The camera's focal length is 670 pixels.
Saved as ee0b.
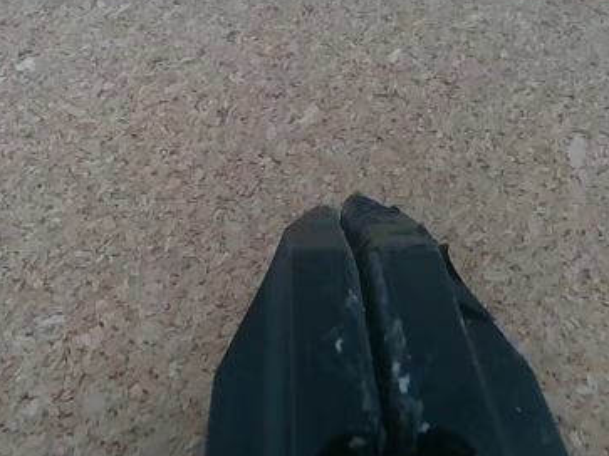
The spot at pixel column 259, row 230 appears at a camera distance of 110 mm.
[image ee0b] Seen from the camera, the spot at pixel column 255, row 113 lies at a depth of 127 mm.
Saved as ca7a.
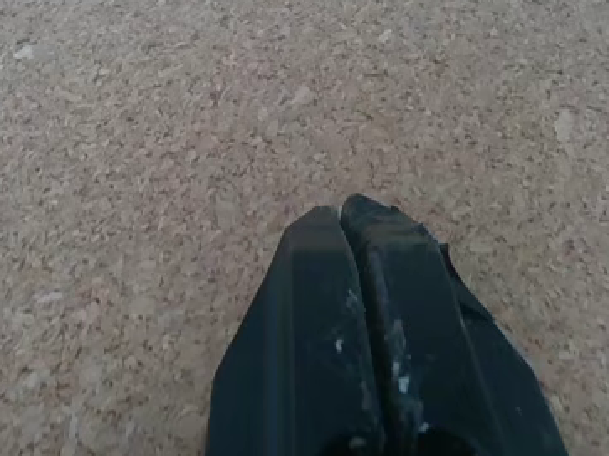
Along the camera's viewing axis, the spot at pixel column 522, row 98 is 127 mm out.
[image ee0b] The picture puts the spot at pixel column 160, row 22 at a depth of 144 mm.
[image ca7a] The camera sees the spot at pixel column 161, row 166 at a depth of 119 mm.
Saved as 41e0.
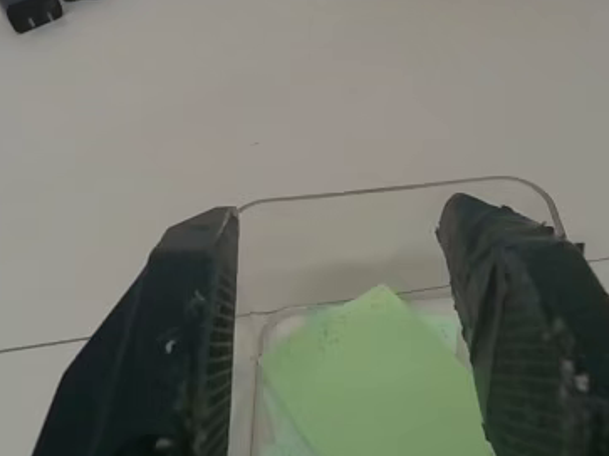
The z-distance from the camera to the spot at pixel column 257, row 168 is 315 mm.
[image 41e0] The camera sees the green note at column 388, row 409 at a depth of 206 mm.
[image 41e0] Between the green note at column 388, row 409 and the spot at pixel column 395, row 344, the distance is 23 mm.
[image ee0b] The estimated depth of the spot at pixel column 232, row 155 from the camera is 120 mm.
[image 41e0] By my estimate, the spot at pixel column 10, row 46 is 457 mm from the camera.
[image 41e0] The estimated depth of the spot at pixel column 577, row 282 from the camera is 72 mm.
